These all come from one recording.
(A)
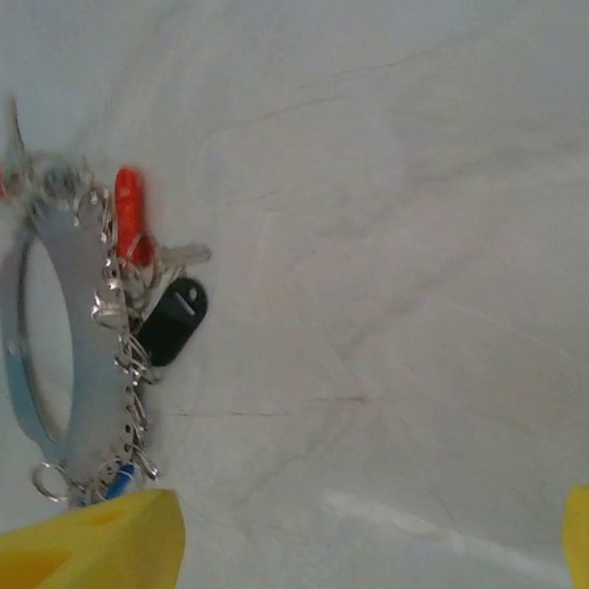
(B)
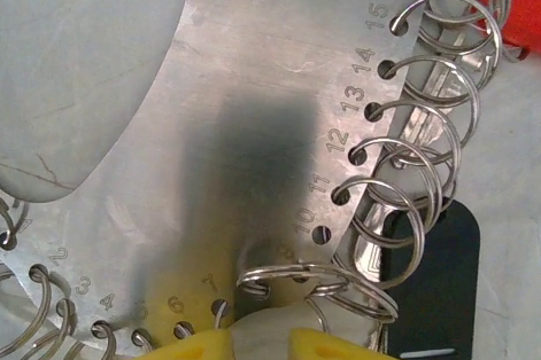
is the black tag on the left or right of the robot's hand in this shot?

right

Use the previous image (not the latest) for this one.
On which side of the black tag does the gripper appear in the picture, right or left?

right

